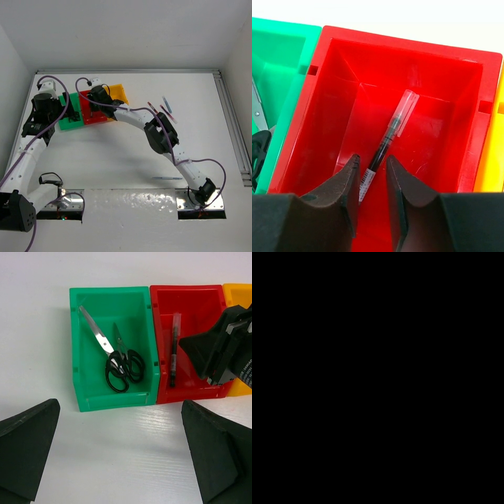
Check which of the surface at [473, 221] and the surface at [395, 66] is farther from the camera.

The surface at [395, 66]

Depth to the surface at [406, 221], please.

2.6 inches

Camera-to-surface at [286, 190] range?

5.3 inches

